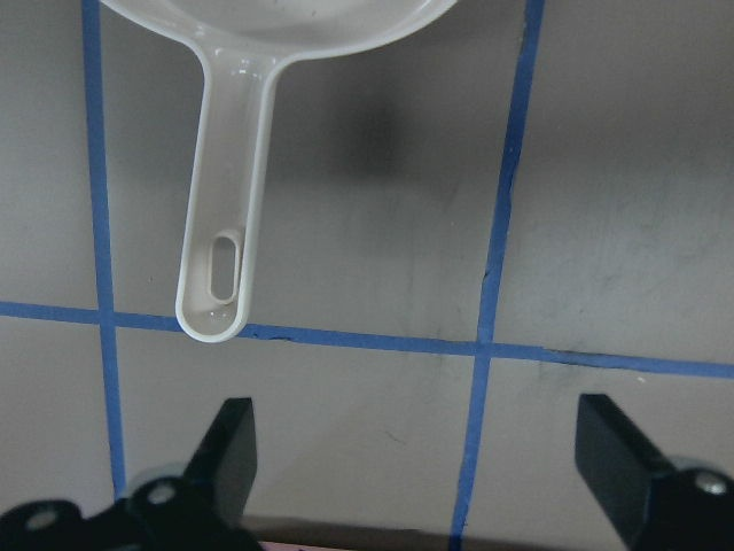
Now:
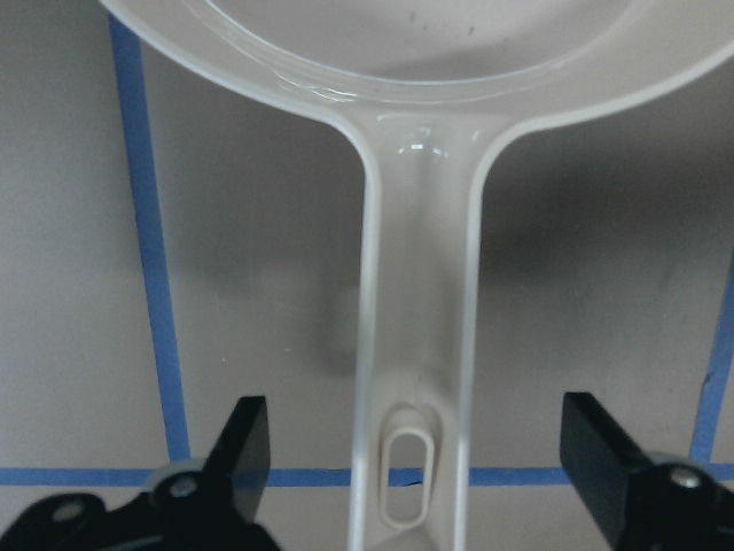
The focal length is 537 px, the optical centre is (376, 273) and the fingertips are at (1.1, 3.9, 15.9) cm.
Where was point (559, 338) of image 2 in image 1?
[378, 233]
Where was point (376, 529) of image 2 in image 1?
[201, 300]
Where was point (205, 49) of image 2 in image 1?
[131, 4]
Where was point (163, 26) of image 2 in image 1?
out of view
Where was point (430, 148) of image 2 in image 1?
[251, 73]
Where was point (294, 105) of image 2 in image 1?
[168, 32]
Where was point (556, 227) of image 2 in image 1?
[373, 152]
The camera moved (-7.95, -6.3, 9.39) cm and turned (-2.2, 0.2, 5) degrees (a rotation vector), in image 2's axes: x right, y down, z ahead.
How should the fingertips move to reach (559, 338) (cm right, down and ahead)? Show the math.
In image 1: (378, 233)
Lens distortion: small
With the camera's turn undone = (378, 233) rotated by (2.2, -0.2, -5) degrees = (372, 212)
Shift in x = 372 - 559 = -187 px
Pixels from centre = 372 - 376 = -4 px
Depth = (focal length * move right - pixels from centre * move ahead) / shift = (537 * (-7.95) - (-4) * 9.39) / (-187) = (-4269.15 - (-37.56)) / (-187) = -4231.59 / (-187) = 22.6 cm
Right of the camera = (x - centre x) * depth / focal length = (559 - 376) * 22.6 / 537 = 7.7 cm
Down from the camera = (y - centre y) * depth / focal length = (338 - 273) * 22.6 / 537 = 2.7 cm
From the fingertips = (right, down, depth) - fingertips = (7.7, 2.7, 22.6) - (1.1, 3.9, 15.9) = (6.6, -1.2, 6.7) cm
Between the fingers? no
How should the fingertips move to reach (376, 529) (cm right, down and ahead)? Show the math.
In image 1: (201, 300)
Lens distortion: small
With the camera's turn undone = (201, 300) rotated by (2.2, -0.2, -5) degrees = (201, 295)
Shift in y = 295 - 529 = -234 px
Pixels from centre = 295 - 273 = 22 px
Depth = (focal length * move down - pixels from centre * move ahead) / shift = (537 * (-6.3) - 22 * 9.39) / (-234) = (-3383.1 - 206.58) / (-234) = -3589.68 / (-234) = 15.3 cm
Right of the camera = (x - centre x) * depth / focal length = (376 - 376) * 15.3 / 537 = 0.0 cm
Down from the camera = (y - centre y) * depth / focal length = (529 - 273) * 15.3 / 537 = 7.3 cm
From the fingertips = (right, down, depth) - fingertips = (0.0, 7.3, 15.3) - (1.1, 3.9, 15.9) = (-1.1, 3.4, -0.6) cm
Between the fingers? no
